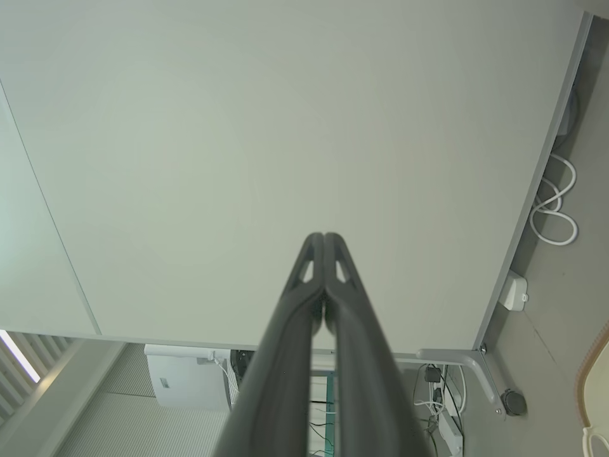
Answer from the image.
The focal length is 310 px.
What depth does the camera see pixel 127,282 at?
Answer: 89.1 cm
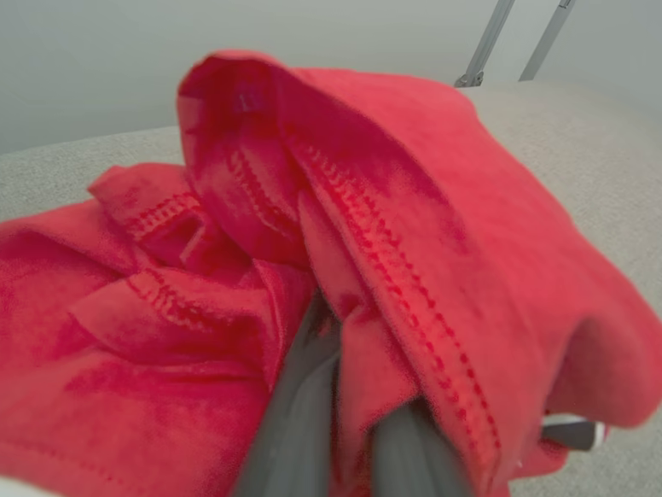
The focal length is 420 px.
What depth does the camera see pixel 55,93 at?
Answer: 52.2 cm
